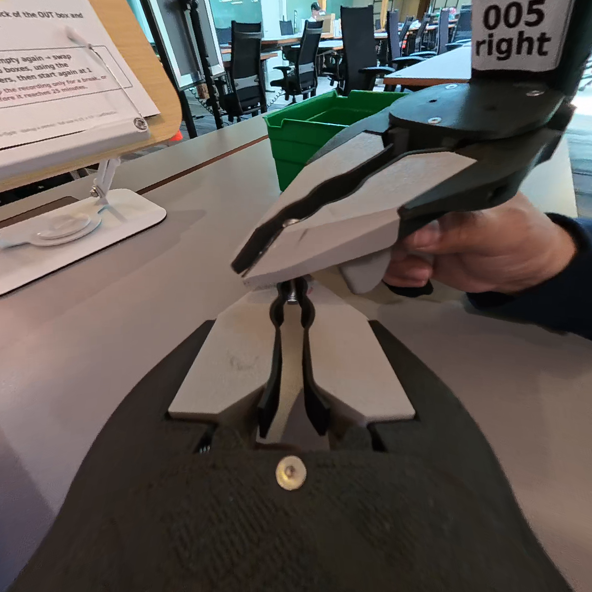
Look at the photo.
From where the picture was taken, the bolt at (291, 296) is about 13 centimeters away.
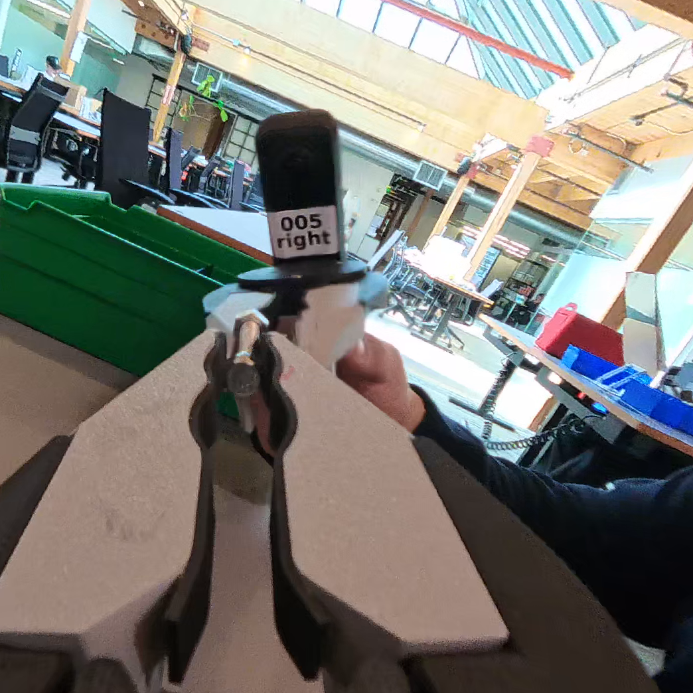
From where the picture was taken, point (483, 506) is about 9 centimeters away.
